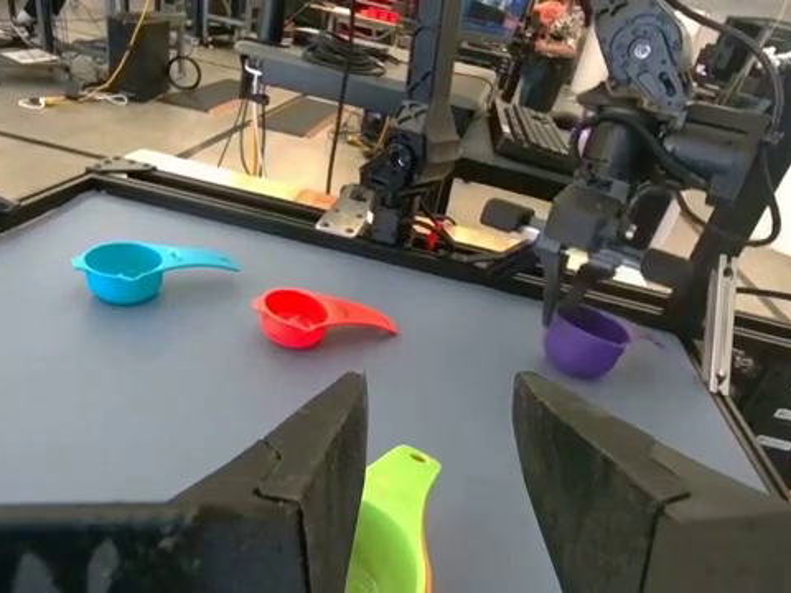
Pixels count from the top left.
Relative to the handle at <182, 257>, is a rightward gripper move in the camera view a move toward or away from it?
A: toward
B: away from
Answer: B
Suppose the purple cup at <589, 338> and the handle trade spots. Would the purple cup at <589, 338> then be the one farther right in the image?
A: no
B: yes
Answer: A
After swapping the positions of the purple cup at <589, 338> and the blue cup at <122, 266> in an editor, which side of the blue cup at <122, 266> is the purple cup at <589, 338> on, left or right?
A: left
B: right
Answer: A
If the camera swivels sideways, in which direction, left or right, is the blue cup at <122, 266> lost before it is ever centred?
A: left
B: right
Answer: B
